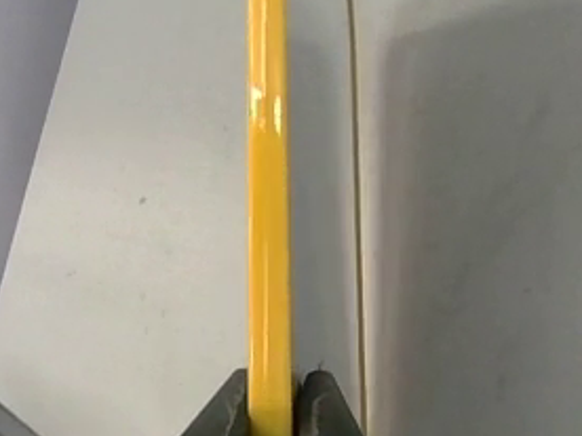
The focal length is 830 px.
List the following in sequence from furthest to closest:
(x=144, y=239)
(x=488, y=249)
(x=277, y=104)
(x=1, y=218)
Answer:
(x=1, y=218) > (x=144, y=239) > (x=488, y=249) > (x=277, y=104)

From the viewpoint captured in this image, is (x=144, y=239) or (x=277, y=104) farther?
(x=144, y=239)

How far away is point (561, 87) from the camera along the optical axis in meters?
0.362

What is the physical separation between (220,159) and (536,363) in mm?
295

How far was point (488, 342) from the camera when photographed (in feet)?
1.160

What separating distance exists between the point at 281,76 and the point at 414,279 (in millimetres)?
282

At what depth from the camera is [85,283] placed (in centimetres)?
68.2

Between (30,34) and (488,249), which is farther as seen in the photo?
(30,34)

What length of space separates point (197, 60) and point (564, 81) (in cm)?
33.3

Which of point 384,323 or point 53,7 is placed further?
point 53,7

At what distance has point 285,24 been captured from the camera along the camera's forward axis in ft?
0.436

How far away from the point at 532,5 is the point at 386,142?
100mm

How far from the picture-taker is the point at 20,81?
0.876 metres

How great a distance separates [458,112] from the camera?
40.5cm

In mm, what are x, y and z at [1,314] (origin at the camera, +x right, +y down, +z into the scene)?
(-286, 96, 817)

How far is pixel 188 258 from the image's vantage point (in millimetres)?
565

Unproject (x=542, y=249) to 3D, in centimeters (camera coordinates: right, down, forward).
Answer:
(10.6, 1.4, 34.6)

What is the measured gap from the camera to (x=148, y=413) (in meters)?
0.553

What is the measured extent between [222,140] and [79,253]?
0.208m

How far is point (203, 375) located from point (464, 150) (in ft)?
0.737

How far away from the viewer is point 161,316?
0.573 meters

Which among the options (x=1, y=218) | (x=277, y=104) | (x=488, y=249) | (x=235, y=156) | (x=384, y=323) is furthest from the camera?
(x=1, y=218)

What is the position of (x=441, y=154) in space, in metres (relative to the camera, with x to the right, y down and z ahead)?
(0.074, -0.030, 0.407)
